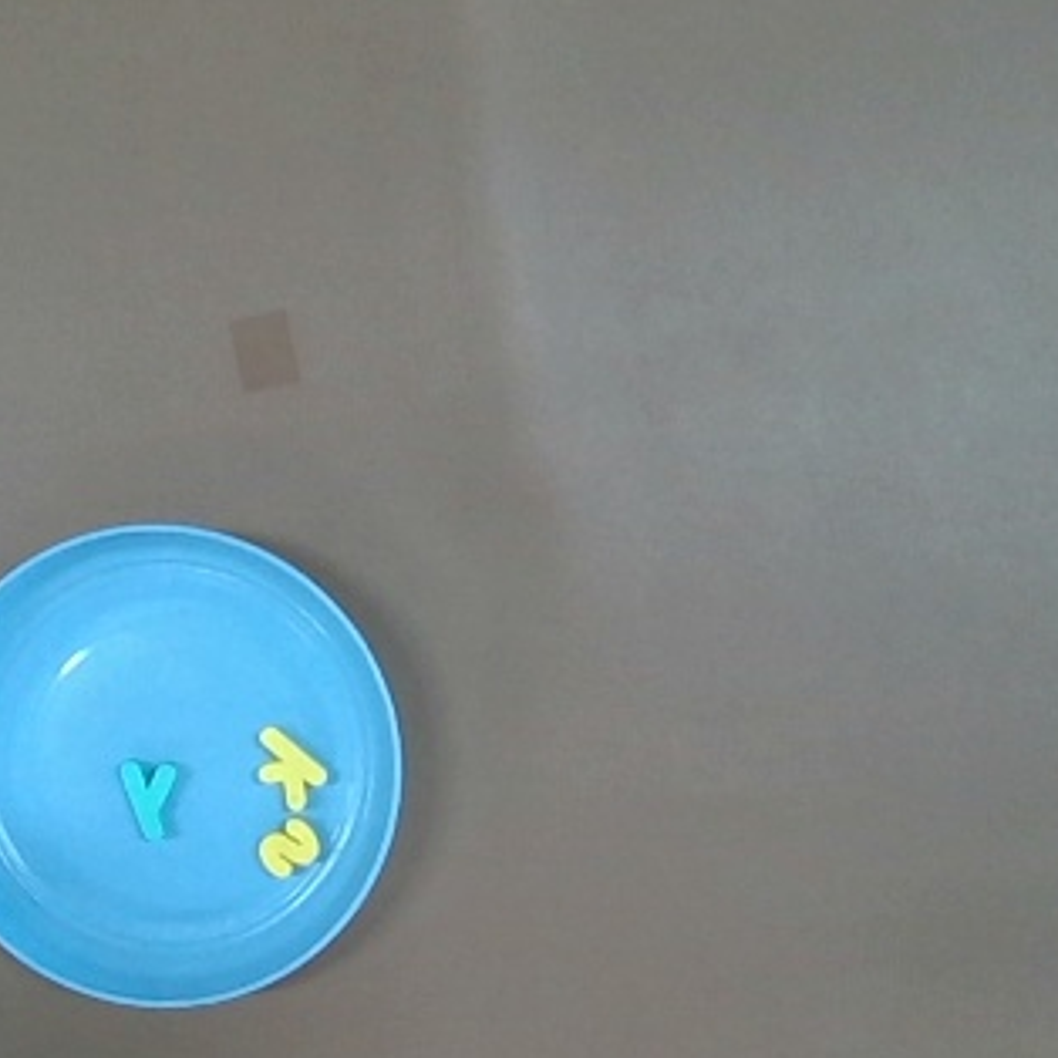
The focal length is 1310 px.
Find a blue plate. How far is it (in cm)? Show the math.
Location: (156, 712)
Opposite edges: (160, 527), (160, 1005)
Apparent size = 1005 - 527 = 478 px
Physical size ≈ 19.7 cm
Distance = focal length × physical size / apparent size = 1310 × 19.7 / 478 = 54.0 cm
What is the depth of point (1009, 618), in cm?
53.0
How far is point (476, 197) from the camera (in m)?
0.52
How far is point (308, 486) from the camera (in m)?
0.54
